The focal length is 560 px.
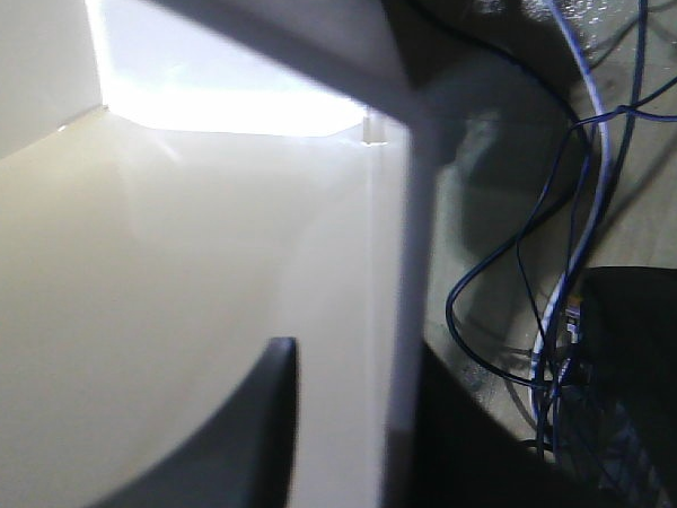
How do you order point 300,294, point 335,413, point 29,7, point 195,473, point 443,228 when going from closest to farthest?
point 195,473 < point 335,413 < point 300,294 < point 29,7 < point 443,228

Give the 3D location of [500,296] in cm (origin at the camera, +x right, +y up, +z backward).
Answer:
(17.8, -4.6, -61.6)

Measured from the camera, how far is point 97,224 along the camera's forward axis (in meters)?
0.359

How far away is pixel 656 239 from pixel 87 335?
0.524 meters

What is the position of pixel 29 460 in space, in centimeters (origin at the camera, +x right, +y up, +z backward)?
(-11.8, -7.9, -22.1)

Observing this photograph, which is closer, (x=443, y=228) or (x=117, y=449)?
(x=117, y=449)

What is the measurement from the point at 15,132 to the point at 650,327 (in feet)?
1.805

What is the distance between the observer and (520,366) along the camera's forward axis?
2.145 feet

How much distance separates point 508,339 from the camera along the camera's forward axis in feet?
2.095

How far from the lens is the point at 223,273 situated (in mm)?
312

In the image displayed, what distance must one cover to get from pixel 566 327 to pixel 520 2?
0.322 metres

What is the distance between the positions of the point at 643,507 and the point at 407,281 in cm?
44.1

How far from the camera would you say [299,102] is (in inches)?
19.66

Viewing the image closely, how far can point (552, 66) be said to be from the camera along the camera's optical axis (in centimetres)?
49.8

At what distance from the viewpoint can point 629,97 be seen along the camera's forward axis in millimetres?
499

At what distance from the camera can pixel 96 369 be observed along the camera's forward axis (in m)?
0.257

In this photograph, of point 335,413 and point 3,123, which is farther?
point 3,123

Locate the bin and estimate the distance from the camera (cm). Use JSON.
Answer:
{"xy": [155, 269], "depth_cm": 31.5}
